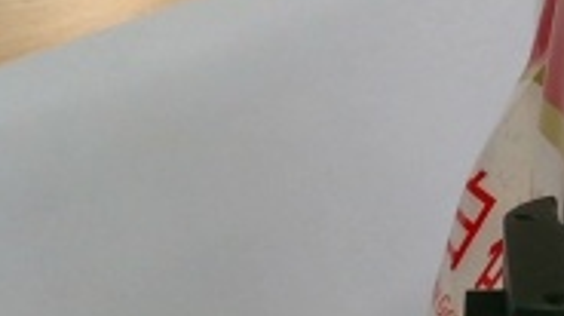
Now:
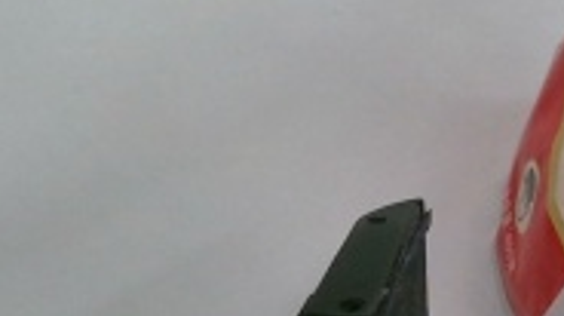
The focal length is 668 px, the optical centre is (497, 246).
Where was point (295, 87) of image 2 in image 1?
out of view
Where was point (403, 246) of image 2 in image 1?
on the gripper
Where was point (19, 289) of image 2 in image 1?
out of view
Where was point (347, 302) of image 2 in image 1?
on the gripper
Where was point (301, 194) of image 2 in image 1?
out of view
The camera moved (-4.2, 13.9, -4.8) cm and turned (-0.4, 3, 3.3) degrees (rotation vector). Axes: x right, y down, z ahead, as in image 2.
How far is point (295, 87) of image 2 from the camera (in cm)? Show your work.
In image 1: out of view, so can't triangulate
Estimated depth ≈ 24.8 cm
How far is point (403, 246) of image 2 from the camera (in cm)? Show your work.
In image 1: it moves with the camera, so can't triangulate
Estimated depth ≈ 9.4 cm
